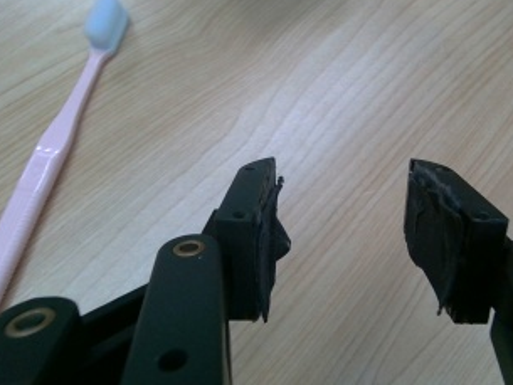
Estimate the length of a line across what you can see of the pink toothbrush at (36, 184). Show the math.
Physical size ≈ 1.3 cm
Edges: (20, 177), (49, 190)
Size in pixels = √((49 − 20)² + (190 − 177)²) = 32 px
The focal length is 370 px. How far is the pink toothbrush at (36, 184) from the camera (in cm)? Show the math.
Distance from the camera = focal length × physical size / size in pixels = 370 × 1.3 / 32 = 15.0 cm
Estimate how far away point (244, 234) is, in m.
0.076
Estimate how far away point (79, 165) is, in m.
0.164
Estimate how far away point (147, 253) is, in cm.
15.7
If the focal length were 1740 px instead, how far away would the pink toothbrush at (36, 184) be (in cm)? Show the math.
Distance from the camera = focal length × physical size / size in pixels = 1740 × 1.3 / 32 = 70.7 cm
